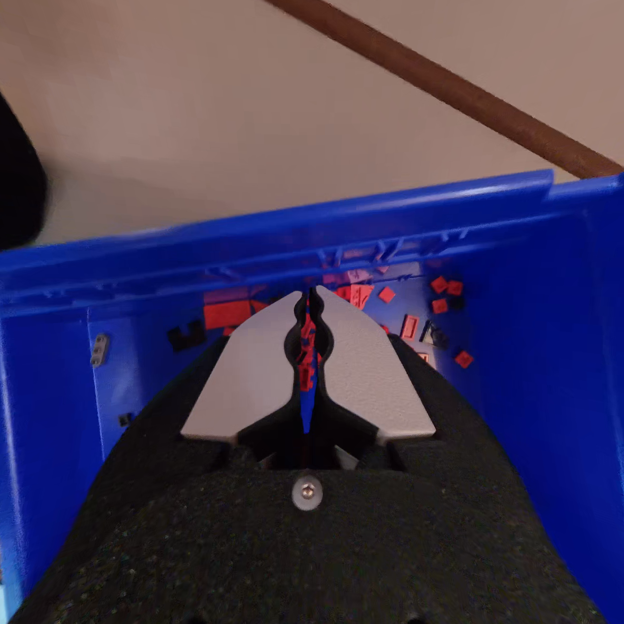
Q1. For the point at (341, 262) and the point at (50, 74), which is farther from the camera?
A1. The point at (50, 74)

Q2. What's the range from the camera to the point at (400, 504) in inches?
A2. 1.9 inches

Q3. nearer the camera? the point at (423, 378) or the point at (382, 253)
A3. The point at (423, 378)

